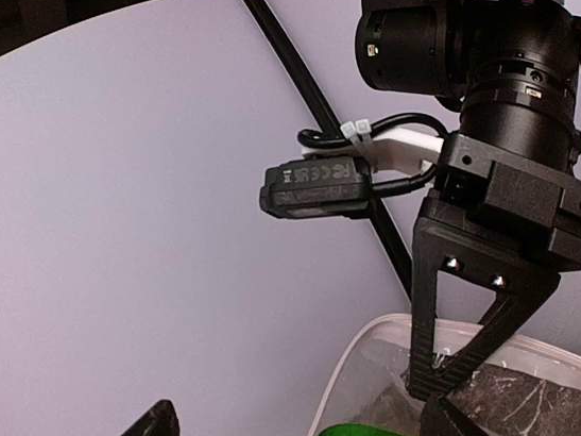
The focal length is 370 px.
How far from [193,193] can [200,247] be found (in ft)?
0.312

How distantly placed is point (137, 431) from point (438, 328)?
0.128 m

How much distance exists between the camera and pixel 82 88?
56.8 centimetres

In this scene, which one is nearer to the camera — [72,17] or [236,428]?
[236,428]

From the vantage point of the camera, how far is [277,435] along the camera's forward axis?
58.0cm

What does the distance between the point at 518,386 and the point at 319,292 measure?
0.393 metres

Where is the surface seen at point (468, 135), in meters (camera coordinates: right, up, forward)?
(0.078, 0.036, 0.145)

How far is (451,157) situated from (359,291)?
619 mm

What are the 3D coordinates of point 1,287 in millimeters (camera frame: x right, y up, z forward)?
(-472, -111, 458)

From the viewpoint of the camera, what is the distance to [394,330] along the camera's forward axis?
0.517ft

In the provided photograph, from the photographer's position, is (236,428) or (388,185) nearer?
(388,185)

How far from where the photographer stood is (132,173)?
22.95 inches

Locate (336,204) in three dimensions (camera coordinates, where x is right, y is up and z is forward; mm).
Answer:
(21, 6, 165)

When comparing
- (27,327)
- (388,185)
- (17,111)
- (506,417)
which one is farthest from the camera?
(17,111)

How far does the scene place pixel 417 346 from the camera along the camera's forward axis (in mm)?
144

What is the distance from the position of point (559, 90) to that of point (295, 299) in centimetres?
57.5

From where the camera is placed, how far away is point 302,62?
738 millimetres

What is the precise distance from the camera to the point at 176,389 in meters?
0.538

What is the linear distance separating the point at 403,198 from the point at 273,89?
0.342 metres

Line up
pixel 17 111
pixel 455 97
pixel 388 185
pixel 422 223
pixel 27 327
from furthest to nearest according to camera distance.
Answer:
pixel 17 111 > pixel 27 327 > pixel 455 97 > pixel 388 185 > pixel 422 223

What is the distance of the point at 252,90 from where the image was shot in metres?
0.705

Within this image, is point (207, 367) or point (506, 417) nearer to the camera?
point (506, 417)

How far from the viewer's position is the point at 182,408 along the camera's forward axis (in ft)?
1.748
